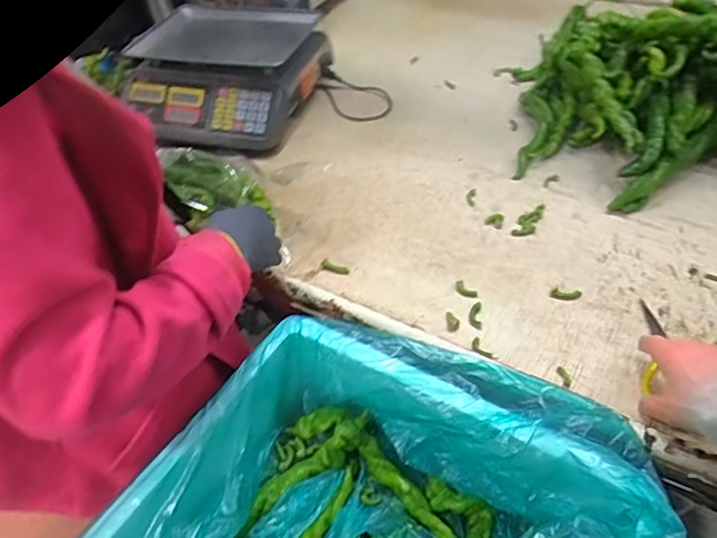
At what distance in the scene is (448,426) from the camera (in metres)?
0.542

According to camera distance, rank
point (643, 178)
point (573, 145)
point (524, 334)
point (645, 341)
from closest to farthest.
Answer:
point (645, 341), point (524, 334), point (643, 178), point (573, 145)

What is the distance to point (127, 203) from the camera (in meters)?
0.475

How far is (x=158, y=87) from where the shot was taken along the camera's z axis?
1025mm

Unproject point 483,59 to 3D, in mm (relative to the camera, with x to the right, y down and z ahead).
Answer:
(284, -474, 1183)

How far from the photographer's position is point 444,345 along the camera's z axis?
617 mm

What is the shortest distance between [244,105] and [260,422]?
615 millimetres

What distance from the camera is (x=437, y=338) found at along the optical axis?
63.1 centimetres

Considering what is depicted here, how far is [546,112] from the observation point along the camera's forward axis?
97.2 centimetres

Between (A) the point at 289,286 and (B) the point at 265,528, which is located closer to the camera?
(B) the point at 265,528

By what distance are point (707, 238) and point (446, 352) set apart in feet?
1.504

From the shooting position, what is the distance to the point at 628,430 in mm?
498

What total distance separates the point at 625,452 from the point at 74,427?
48.3 cm

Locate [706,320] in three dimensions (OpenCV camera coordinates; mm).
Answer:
(437, 65, 646)

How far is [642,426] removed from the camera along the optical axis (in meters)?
0.524

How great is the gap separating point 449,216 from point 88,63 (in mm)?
866

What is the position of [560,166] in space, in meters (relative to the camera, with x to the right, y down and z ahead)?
(0.353, -0.179, 0.906)

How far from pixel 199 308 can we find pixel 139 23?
3.705ft

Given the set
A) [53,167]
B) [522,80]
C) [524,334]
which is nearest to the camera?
[53,167]

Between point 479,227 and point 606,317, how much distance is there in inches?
9.30

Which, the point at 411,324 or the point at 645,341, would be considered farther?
the point at 411,324

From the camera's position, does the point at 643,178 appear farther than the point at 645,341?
Yes

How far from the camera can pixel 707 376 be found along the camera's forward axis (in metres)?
0.464
